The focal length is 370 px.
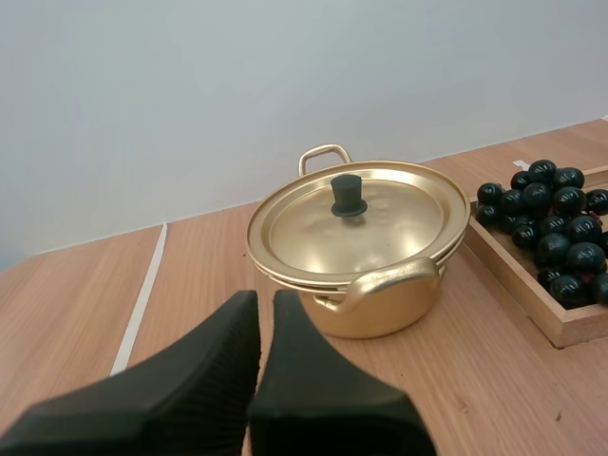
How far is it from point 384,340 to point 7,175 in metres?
0.470

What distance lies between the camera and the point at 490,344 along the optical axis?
0.253 meters

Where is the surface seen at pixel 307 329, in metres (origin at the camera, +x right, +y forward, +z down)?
(-0.001, 0.096, 0.026)

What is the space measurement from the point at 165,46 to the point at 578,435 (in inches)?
18.32

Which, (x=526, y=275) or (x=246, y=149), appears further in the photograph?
(x=246, y=149)

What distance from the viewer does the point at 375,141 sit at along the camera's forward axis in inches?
19.00

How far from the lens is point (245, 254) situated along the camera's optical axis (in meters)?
0.400

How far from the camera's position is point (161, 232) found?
48.0 cm

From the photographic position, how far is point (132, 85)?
15.88 inches

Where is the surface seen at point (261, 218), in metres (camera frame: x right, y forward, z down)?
(-0.040, 0.305, -0.007)

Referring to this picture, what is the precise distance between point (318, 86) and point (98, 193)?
0.306 m

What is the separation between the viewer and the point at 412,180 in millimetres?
318

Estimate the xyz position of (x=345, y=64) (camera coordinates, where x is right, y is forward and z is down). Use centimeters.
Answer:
(4.0, 42.6, -18.8)

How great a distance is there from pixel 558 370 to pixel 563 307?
0.136 feet

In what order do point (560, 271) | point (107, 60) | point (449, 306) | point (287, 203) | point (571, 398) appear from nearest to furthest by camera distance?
point (571, 398), point (560, 271), point (449, 306), point (287, 203), point (107, 60)

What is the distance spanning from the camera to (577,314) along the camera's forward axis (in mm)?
231

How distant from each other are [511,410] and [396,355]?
75 millimetres

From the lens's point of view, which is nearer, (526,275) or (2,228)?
(526,275)

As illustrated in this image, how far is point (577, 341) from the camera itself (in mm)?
240

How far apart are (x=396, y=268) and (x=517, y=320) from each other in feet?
0.437

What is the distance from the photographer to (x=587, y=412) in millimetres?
205

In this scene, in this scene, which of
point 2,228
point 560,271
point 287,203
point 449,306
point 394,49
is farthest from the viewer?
point 2,228

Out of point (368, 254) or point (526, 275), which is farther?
point (526, 275)
